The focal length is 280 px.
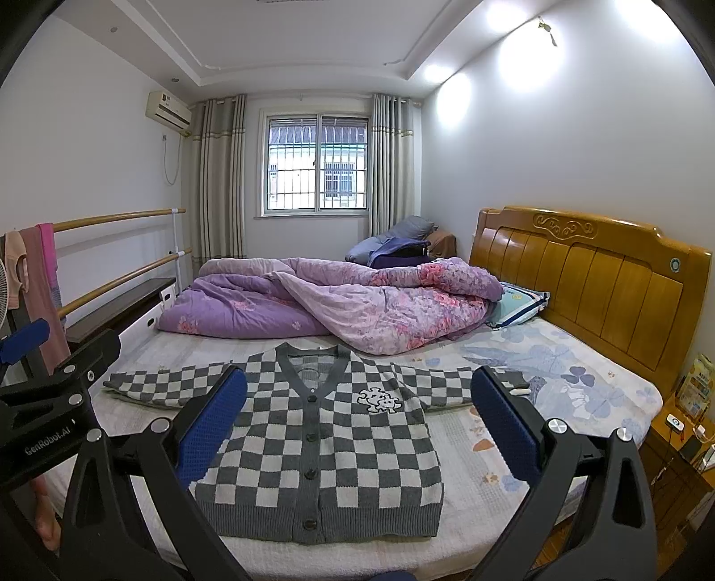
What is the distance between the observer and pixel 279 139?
3.17 m

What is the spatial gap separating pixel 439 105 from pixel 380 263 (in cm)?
219.1

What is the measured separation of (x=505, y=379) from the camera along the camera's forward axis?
80.7 cm

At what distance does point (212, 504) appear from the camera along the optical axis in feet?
1.23

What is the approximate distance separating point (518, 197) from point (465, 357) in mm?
1404

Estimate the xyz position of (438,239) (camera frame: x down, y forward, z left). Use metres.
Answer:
(-0.538, 2.704, -0.877)

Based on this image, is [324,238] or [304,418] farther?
[324,238]

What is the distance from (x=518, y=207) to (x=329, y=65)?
2606mm

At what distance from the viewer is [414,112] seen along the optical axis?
324.2cm

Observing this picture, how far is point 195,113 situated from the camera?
2.60 metres

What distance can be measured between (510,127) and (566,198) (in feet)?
2.68

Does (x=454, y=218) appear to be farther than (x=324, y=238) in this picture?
No

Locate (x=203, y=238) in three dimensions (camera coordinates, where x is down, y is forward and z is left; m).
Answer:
(-0.669, 3.055, 1.886)

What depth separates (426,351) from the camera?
1056 millimetres

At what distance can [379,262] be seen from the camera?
8.319ft

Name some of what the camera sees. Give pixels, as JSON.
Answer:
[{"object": "nightstand", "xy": [660, 427]}]

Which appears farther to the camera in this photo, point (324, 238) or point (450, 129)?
point (324, 238)

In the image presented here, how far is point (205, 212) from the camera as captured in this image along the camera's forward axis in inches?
116.99
